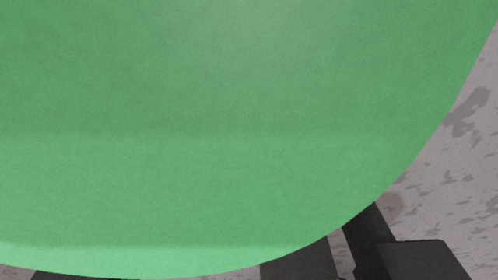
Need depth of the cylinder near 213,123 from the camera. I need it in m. roughly 0.013 metres
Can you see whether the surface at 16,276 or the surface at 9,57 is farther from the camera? the surface at 16,276
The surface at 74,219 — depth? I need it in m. roughly 0.020 metres
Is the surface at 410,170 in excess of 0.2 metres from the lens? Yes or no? no
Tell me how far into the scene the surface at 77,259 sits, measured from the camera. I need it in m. roughly 0.026 metres
